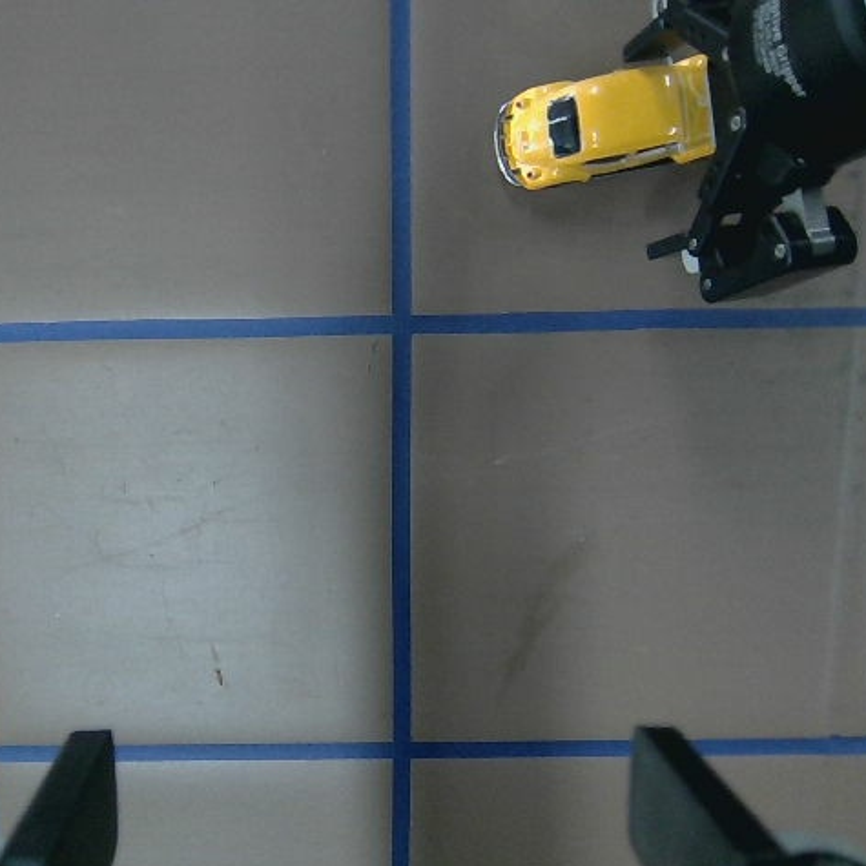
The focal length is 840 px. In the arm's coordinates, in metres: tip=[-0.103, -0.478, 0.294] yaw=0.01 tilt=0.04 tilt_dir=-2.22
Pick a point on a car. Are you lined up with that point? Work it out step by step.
Car: pixel (626, 119)
Going straight down, the gripper lands at: (348, 471)
Error right in the image ≈ 0.130 m
Error up in the image ≈ 0.174 m
Image right, in the arm's axes = (cos(yaw), sin(yaw)) = (cos(0.01), sin(0.01)) = (1.000, 0.010)
Image up, in the arm's axes = (-sin(yaw), cos(yaw)) = (-0.010, 1.000)
Move = error right · image right + error up · image up = 0.130 · (1.000, 0.010) + 0.174 · (-0.010, 1.000) = (0.128, 0.175) m
New position = tip + move = (-0.103, -0.478) + (0.128, 0.175) = (0.025, -0.303) m
Length of the move = √(0.128² + 0.175²) = 0.217 m
Lined up (within 0.02 m)? 0.217 ≥ 0.02, so no
